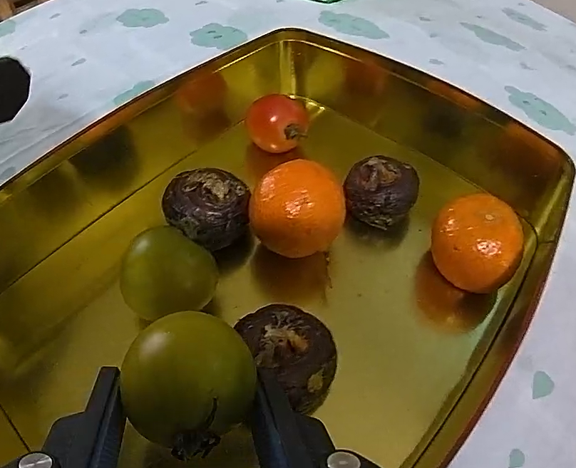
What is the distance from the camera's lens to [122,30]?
0.357 metres

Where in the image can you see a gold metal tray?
(458, 120)

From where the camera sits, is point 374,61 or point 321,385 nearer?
point 321,385

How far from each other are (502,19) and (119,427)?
532 millimetres

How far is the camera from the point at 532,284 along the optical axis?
142 millimetres

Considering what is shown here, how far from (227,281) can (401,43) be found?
274mm

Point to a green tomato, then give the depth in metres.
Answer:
(191, 376), 0.094 metres

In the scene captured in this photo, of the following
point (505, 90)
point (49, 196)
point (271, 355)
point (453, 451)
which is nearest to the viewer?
point (453, 451)

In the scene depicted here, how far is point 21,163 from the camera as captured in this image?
22.9 cm

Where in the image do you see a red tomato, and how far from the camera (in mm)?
(276, 123), 214 mm

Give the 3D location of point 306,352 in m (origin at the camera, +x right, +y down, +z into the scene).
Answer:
(0.006, 0.037, 0.135)

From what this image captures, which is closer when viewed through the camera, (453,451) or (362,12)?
(453,451)

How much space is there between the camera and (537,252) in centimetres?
17.9

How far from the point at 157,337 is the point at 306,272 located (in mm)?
92

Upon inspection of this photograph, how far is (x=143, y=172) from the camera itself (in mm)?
207

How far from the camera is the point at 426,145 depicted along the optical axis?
227mm

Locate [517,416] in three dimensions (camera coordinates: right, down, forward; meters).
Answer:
(0.093, 0.066, 0.144)

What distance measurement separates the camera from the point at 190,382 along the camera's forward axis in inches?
3.70

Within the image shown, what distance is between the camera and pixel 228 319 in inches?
6.54

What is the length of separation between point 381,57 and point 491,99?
12.9 centimetres

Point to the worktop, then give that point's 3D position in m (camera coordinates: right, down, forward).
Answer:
[508,84], at (0.185, -0.121, 0.311)
